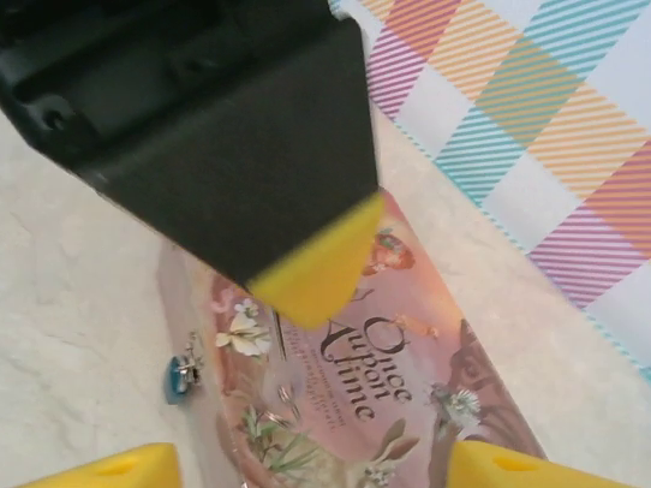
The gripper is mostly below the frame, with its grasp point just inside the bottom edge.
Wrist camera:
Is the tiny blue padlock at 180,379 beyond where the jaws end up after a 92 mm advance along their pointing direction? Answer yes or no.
Yes.
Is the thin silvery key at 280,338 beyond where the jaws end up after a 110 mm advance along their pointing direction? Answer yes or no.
Yes.
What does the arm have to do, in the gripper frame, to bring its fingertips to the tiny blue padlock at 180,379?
Left 73 mm, down 90 mm, forward 148 mm.
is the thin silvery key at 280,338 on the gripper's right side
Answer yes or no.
No.
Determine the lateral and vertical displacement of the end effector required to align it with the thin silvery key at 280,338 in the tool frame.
Left 17 mm, down 65 mm.
